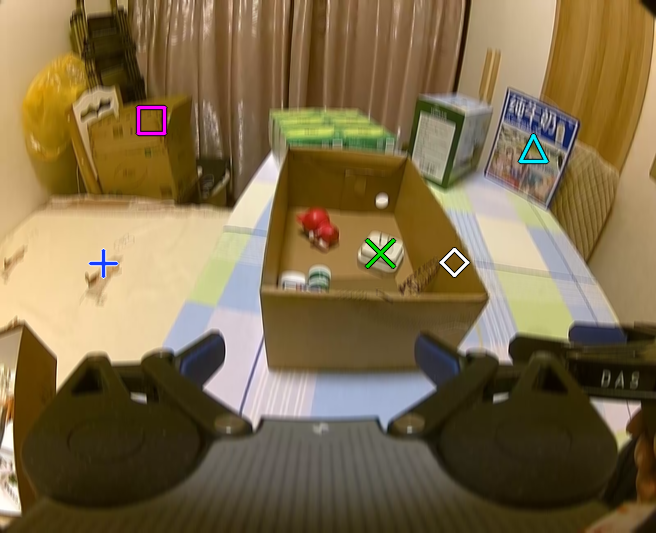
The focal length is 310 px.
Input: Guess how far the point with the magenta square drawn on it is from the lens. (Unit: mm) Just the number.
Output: 918
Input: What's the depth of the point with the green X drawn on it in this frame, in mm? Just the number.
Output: 452
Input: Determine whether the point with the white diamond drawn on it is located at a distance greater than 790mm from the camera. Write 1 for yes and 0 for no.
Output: 0
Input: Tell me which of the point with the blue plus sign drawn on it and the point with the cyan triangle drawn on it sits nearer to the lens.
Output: point with the cyan triangle drawn on it
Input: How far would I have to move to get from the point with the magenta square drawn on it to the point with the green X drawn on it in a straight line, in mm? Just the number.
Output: 987
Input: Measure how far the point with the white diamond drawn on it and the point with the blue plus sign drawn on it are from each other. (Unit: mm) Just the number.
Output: 975
